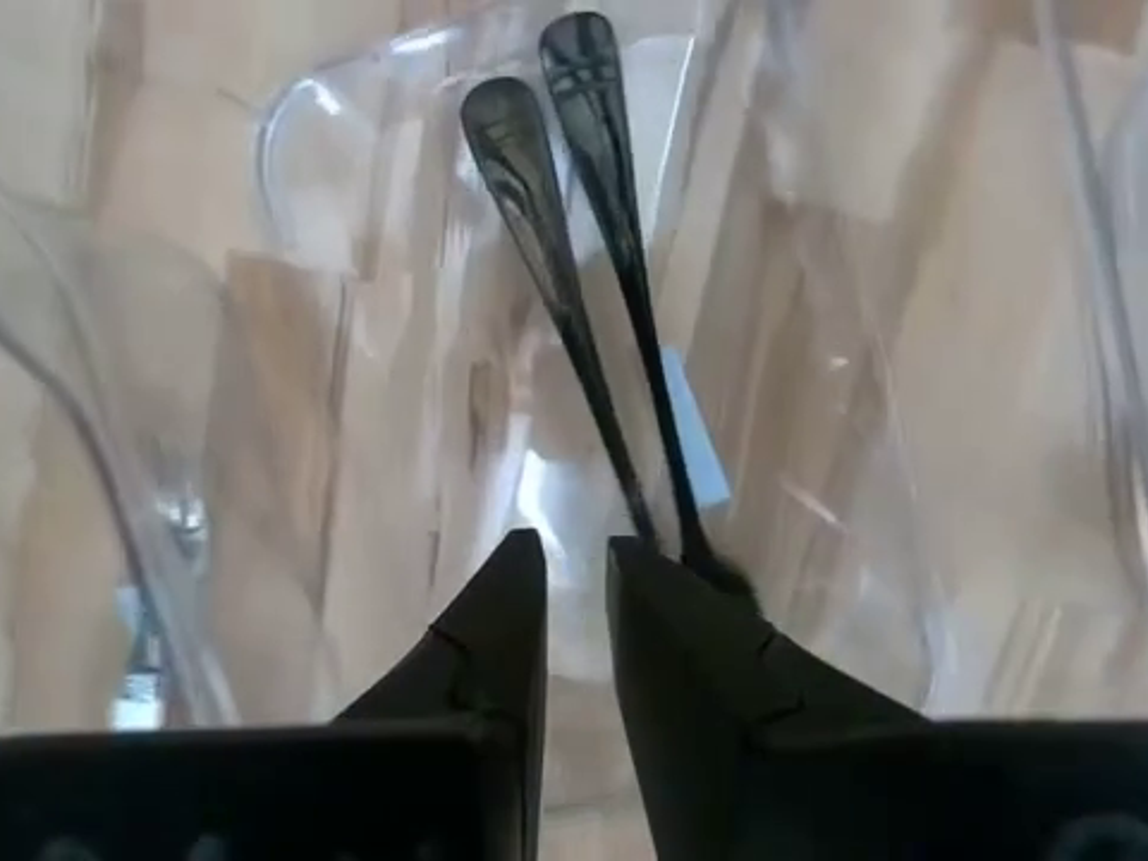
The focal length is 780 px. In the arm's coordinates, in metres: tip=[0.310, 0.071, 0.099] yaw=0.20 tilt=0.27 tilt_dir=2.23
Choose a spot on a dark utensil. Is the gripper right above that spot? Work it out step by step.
Dark utensil: pixel (501, 111)
Spot straight below the gripper: (604, 450)
Gap right in the image ≈ -0.028 m
Gap up in the image ≈ 0.090 m
Image right, in the arm's axes = (cos(yaw), sin(yaw)) = (cos(0.20), sin(0.20)) = (0.980, 0.199)
Image up, in the arm's axes = (-sin(yaw), cos(yaw)) = (-0.199, 0.980)
Move = gap right · image right + gap up · image up = -0.028 · (0.980, 0.199) + 0.090 · (-0.199, 0.980) = (-0.045, 0.083) m
New position = tip + move = (0.310, 0.071) + (-0.045, 0.083) = (0.265, 0.154) m
Length of the move = √((-0.045)² + 0.083²) = 0.094 m
Lined up (within 0.02 m)? 0.094 ≥ 0.02, so no
